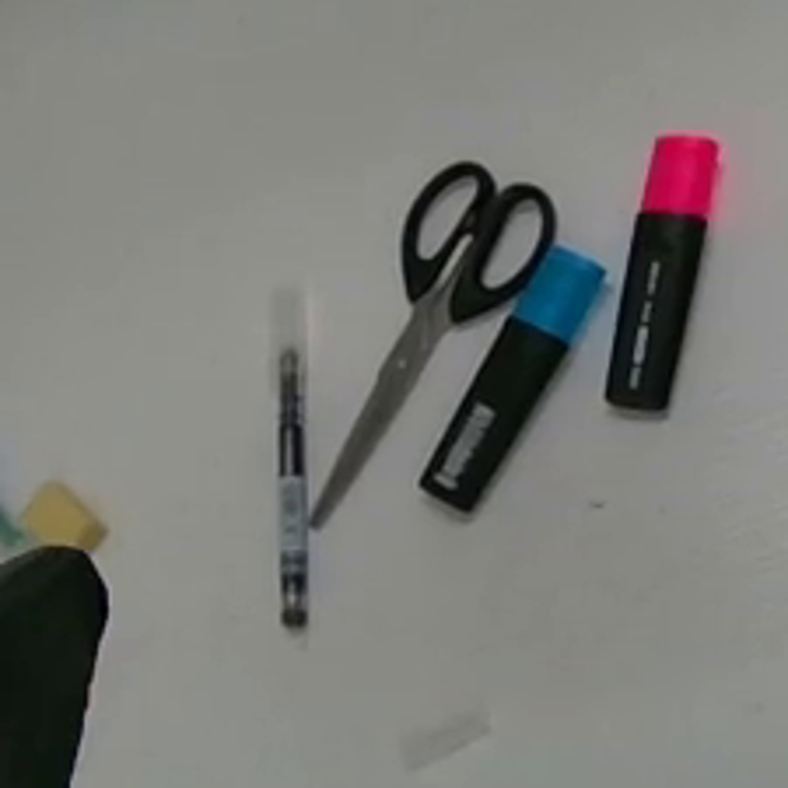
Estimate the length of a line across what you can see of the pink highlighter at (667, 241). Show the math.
True span ≈ 10.5 cm
Opposite edges: (633, 406), (689, 135)
Span in pixels = √((689 - 633)² + (406 - 135)²) = 277 px
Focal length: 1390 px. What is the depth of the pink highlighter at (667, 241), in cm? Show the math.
Distance = focal length × true span / span in pixels = 1390 × 10.5 / 277 = 52.7 cm
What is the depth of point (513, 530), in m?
0.504
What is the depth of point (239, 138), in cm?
61.5
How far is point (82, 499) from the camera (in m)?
0.576
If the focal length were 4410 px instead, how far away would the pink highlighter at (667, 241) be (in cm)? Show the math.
Distance = focal length × true span / span in pixels = 4410 × 10.5 / 277 = 167.2 cm
